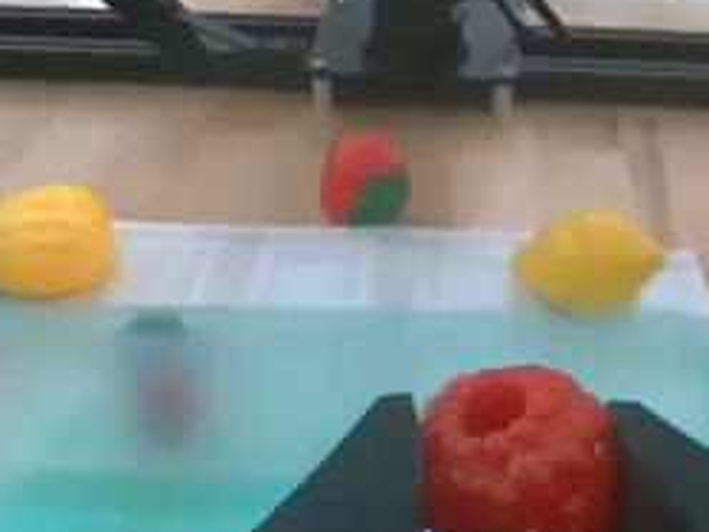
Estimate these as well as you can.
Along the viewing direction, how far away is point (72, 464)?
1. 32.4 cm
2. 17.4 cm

1. 32.4 cm

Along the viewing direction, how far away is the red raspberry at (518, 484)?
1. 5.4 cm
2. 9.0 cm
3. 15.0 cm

2. 9.0 cm

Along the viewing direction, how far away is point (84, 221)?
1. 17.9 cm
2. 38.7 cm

2. 38.7 cm

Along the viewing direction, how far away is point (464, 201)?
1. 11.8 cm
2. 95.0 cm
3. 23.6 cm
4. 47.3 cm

4. 47.3 cm

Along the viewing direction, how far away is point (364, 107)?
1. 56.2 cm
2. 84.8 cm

1. 56.2 cm

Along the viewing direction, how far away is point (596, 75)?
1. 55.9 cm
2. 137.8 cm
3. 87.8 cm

1. 55.9 cm

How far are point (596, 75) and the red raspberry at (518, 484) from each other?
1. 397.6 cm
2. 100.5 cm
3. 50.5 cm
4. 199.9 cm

3. 50.5 cm

